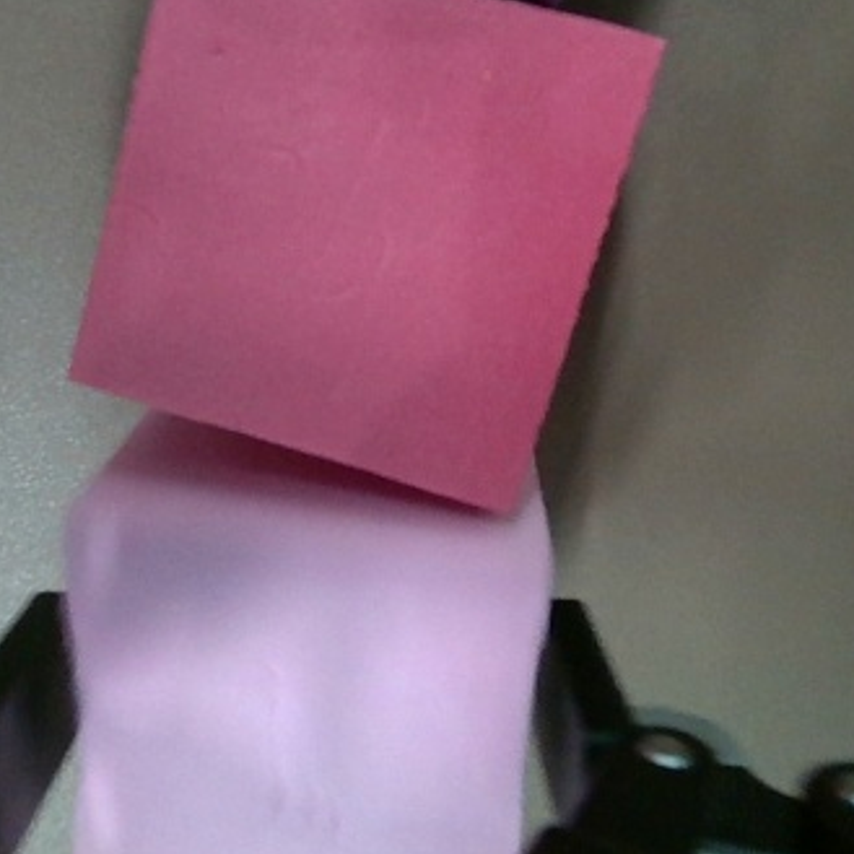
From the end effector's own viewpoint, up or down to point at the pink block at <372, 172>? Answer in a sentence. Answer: To point straight at the pink block at <372, 172>, the robot's hand shifts in its camera picture up.
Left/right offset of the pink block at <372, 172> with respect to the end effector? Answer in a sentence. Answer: To be in line with the pink block at <372, 172>, the fingertips should slide 0.4 in to the right.
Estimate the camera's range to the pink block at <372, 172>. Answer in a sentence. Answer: In this image, the depth of the pink block at <372, 172> is roughly 4.8 in.
